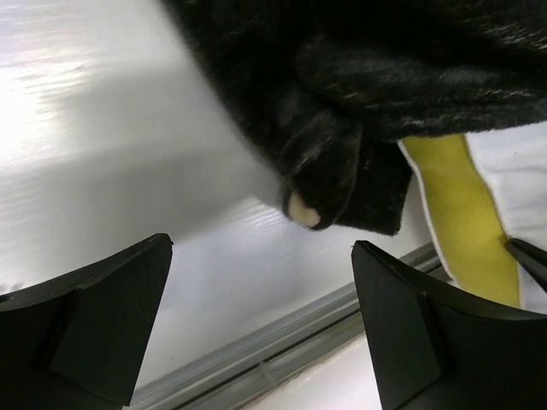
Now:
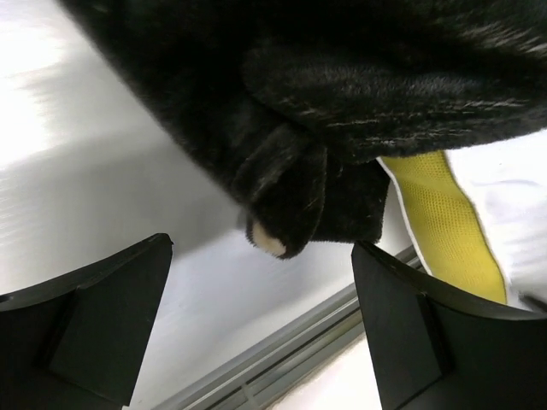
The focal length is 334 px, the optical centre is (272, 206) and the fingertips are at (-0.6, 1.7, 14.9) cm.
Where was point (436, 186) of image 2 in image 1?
[455, 173]
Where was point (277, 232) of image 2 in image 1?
[313, 203]
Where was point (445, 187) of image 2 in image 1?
[464, 173]
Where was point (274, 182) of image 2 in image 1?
[315, 158]
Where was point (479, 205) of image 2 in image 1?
[496, 191]
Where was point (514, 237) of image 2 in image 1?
[527, 224]
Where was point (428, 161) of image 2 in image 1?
[449, 147]
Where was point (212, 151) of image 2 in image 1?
[264, 127]
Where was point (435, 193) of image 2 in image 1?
[454, 180]
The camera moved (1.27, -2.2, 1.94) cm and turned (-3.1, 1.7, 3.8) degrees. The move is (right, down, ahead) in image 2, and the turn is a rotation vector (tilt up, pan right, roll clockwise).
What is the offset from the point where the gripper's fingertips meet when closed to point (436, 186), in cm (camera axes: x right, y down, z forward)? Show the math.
In image 1: (455, 173)
Lens distortion: small
Without the rotation = (455, 173) rotated by (3.1, -1.7, -3.8) degrees = (441, 144)
Disparity in y = 144 - 186 = -42 px
Pixels from centre = 144 - 206 = -62 px
Depth = (focal length · move down - pixels from centre · move ahead) / disparity = (334 · (-2.2) - (-62) · 1.94) / (-42) = (-734.8 - (-120.28)) / (-42) = -614.52 / (-42) = 14.6 cm
Right of the camera = (x - centre x) · depth / focal length = (436 - 272) · 14.6 / 334 = 7.2 cm
Down from the camera = (y - centre y) · depth / focal length = (186 - 206) · 14.6 / 334 = -0.9 cm
Offset = (right, down, depth) - fingertips = (7.2, -0.9, 14.6) - (-0.6, 1.7, 14.9) = (7.8, -2.6, -0.3) cm
Between the fingers? no
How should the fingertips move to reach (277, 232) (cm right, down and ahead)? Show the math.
In image 1: (313, 203)
Lens distortion: small
Without the rotation = (313, 203) rotated by (3.1, -1.7, -3.8) degrees = (302, 183)
Disparity in y = 183 - 232 = -49 px
Pixels from centre = 183 - 206 = -23 px
Depth = (focal length · move down - pixels from centre · move ahead) / disparity = (334 · (-2.2) - (-23) · 1.94) / (-49) = (-734.8 - (-44.62)) / (-49) = -690.18 / (-49) = 14.1 cm
Right of the camera = (x - centre x) · depth / focal length = (277 - 272) · 14.1 / 334 = 0.2 cm
Down from the camera = (y - centre y) · depth / focal length = (232 - 206) · 14.1 / 334 = 1.1 cm
Offset = (right, down, depth) - fingertips = (0.2, 1.1, 14.1) - (-0.6, 1.7, 14.9) = (0.8, -0.6, -0.8) cm
Between the fingers? maybe
